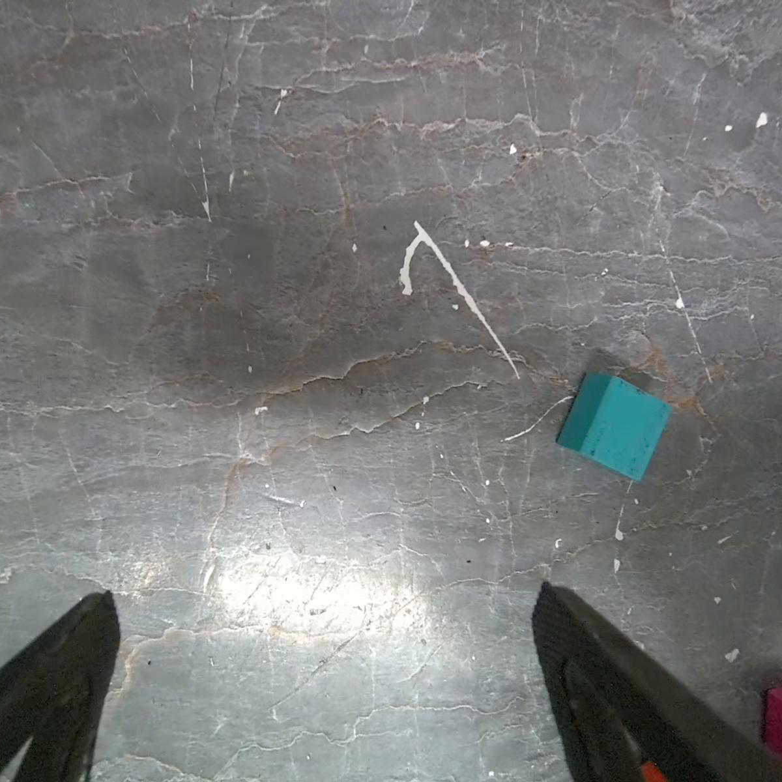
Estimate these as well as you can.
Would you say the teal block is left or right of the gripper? right
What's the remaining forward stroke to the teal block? 7.6 centimetres
